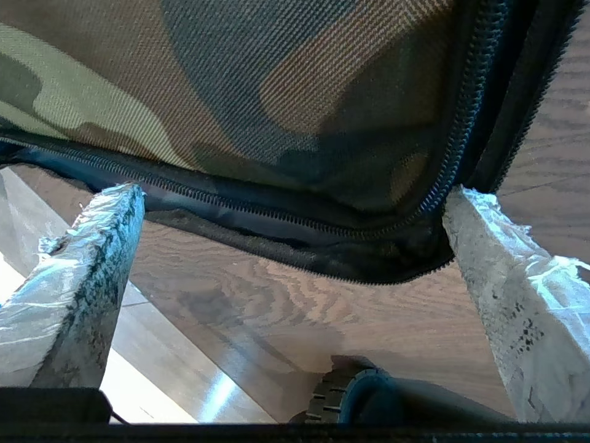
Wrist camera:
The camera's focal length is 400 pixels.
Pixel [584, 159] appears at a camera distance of 256mm.
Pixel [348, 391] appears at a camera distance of 481mm.
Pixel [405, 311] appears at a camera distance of 427mm.
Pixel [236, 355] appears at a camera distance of 718mm.
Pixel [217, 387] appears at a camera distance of 906mm.
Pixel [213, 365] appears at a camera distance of 812mm.
